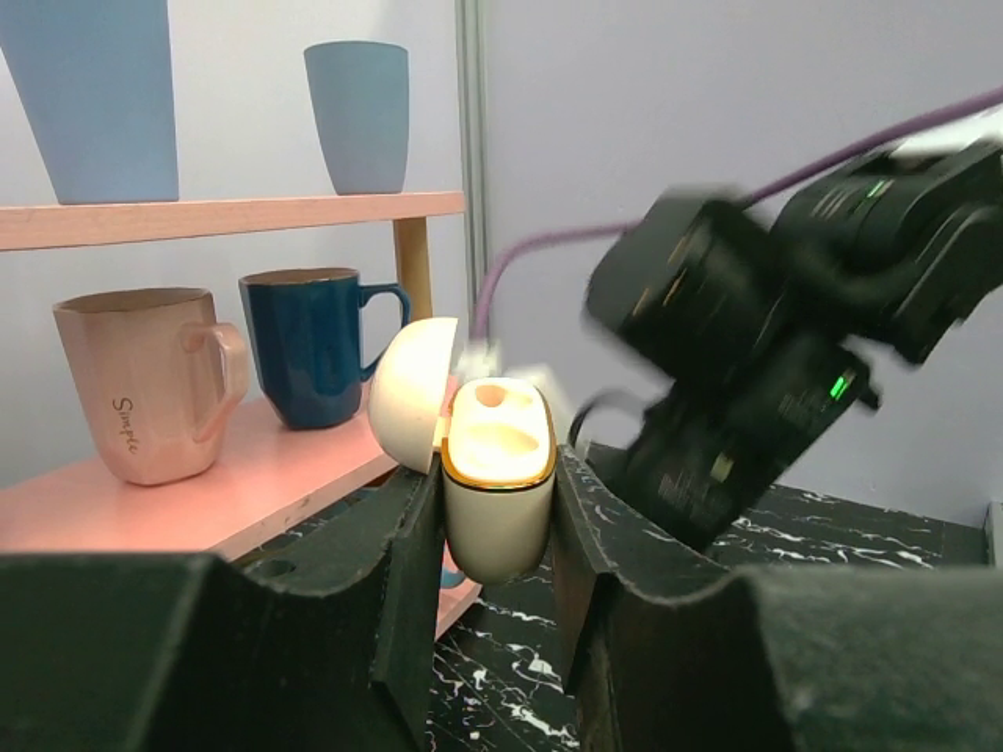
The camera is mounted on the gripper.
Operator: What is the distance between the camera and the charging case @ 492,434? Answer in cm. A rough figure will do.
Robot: 12 centimeters
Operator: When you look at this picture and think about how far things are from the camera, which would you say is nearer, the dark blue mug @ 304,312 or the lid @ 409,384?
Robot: the lid
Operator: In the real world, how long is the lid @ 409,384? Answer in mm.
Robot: 29 millimeters
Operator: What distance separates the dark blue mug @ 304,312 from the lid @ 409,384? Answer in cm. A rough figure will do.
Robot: 33 centimeters
